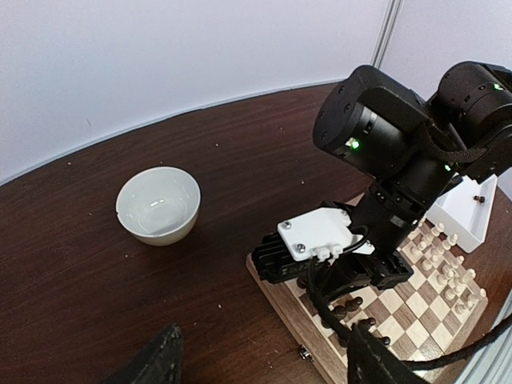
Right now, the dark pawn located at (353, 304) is 25 cm from the gripper tips.
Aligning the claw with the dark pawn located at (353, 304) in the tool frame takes 11 cm to the right and 15 cm down.
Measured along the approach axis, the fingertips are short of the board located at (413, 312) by 15 cm.
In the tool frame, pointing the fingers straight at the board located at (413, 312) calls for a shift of 20 cm to the right and 18 cm down.
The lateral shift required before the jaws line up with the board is 20 cm to the right.
